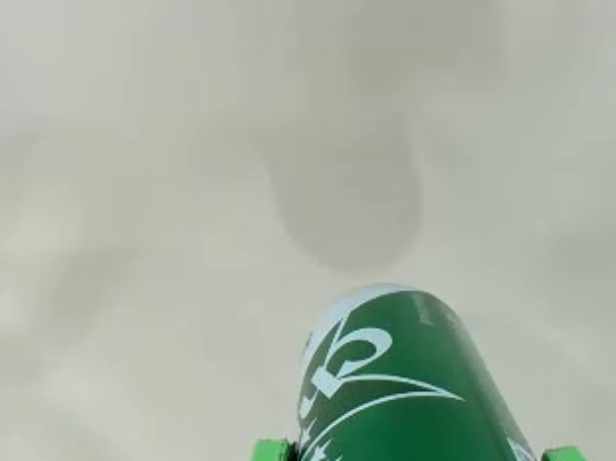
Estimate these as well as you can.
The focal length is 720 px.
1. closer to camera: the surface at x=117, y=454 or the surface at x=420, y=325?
The nearer one is the surface at x=420, y=325.
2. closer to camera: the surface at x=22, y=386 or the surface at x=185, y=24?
The nearer one is the surface at x=185, y=24.
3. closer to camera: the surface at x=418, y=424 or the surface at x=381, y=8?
The nearer one is the surface at x=418, y=424.
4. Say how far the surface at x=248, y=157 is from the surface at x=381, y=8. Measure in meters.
I'd say 0.073 m.
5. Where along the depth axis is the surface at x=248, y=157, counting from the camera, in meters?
It's 0.268 m away.
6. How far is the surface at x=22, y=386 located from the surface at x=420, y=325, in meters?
My estimate is 0.206 m.
